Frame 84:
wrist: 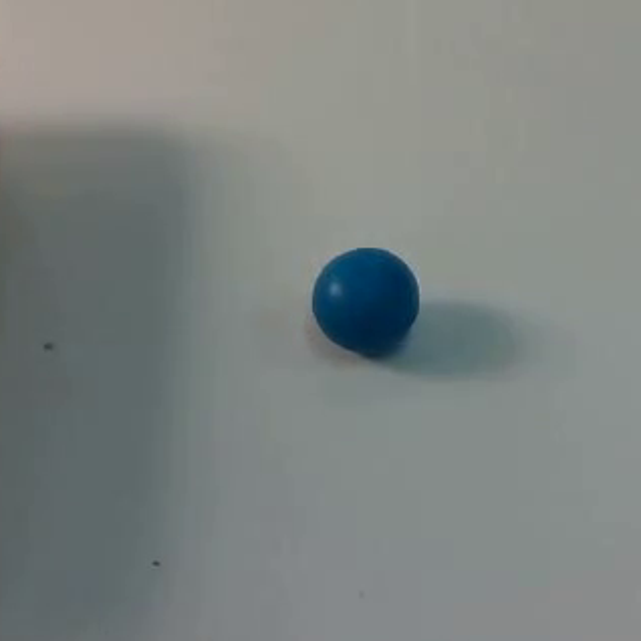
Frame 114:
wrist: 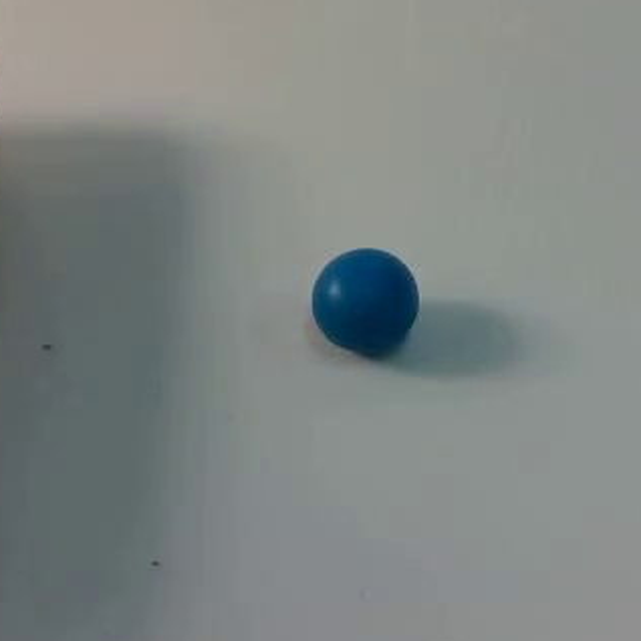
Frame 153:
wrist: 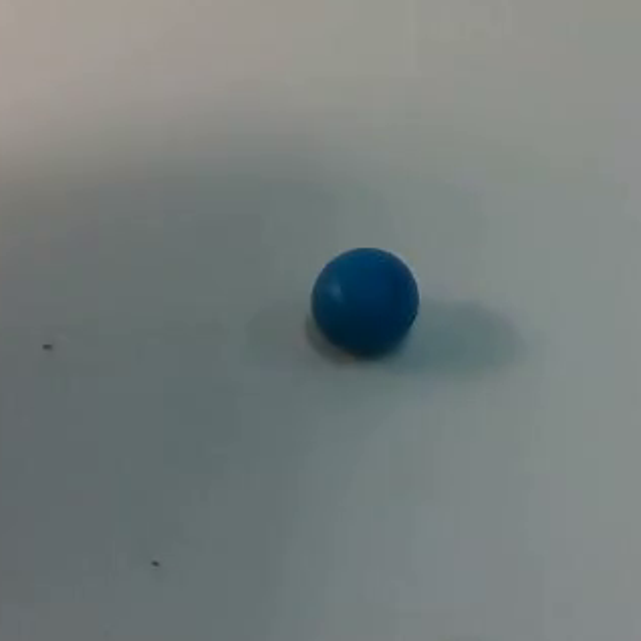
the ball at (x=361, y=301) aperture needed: 44 mm
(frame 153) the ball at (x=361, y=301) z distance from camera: 489 mm
